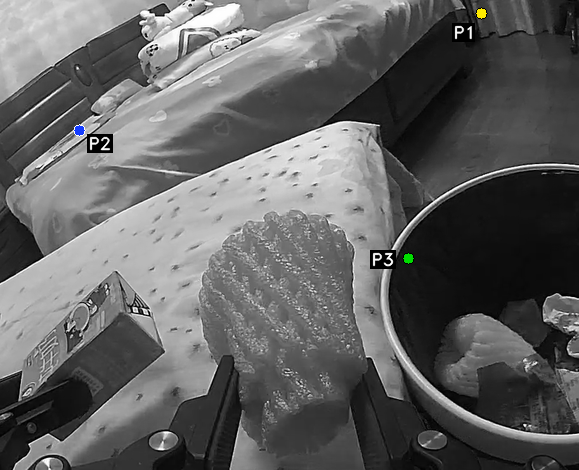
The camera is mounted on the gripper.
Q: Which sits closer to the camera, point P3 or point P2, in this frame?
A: Point P3.
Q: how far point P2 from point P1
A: 2.631 metres.
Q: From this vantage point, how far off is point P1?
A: 1.958 metres.
